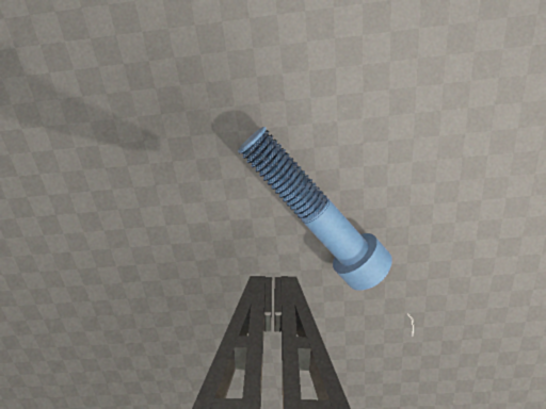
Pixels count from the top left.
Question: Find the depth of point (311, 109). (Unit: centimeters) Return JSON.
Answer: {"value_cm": 15.3}

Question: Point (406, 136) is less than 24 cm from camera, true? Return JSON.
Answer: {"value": true}

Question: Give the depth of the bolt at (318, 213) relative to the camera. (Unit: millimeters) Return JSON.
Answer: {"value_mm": 151}

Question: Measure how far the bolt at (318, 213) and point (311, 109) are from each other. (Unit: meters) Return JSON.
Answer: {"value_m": 0.045}

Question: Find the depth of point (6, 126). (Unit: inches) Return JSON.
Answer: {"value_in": 6.4}

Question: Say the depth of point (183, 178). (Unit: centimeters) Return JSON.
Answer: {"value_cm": 16.8}

